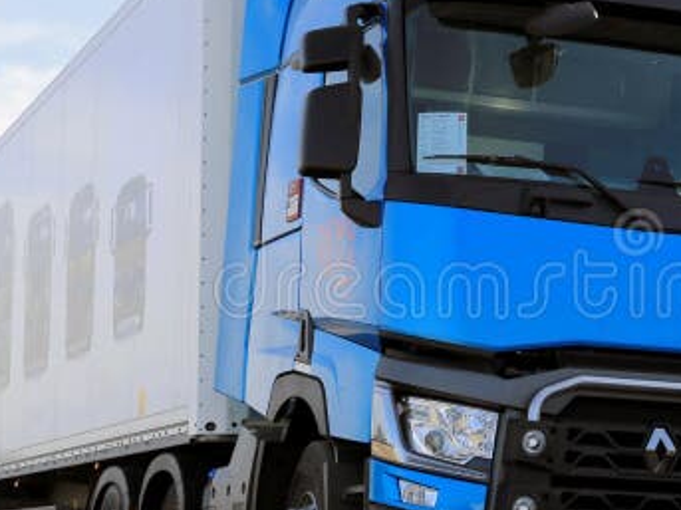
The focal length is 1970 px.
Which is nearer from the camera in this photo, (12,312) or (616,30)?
(616,30)

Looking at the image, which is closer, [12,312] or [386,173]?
[386,173]

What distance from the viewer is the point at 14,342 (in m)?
17.2

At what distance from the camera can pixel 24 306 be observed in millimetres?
16812

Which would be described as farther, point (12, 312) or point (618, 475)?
point (12, 312)

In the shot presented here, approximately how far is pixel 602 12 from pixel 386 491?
245cm

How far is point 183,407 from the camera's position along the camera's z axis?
11.6m

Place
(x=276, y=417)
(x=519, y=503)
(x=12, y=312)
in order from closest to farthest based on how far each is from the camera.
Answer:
(x=519, y=503)
(x=276, y=417)
(x=12, y=312)

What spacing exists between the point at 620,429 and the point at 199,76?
4190 mm

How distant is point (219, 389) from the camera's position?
11202mm

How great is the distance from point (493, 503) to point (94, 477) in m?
7.27

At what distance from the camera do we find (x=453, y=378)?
843 cm

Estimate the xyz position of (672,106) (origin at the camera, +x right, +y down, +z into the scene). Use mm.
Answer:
(1540, -694, 9074)

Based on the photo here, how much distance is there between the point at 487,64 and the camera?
892cm

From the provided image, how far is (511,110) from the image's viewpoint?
28.9 ft

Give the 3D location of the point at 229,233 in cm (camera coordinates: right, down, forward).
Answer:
(-63, -12, 1126)

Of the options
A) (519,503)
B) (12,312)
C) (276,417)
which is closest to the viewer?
(519,503)

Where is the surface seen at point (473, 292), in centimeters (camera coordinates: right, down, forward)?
(57, 16, 844)

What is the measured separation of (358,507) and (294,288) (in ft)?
4.43

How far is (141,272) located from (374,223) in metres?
4.28

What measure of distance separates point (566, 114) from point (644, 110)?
40cm

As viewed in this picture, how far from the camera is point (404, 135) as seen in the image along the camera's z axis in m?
8.72

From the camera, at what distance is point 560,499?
845cm
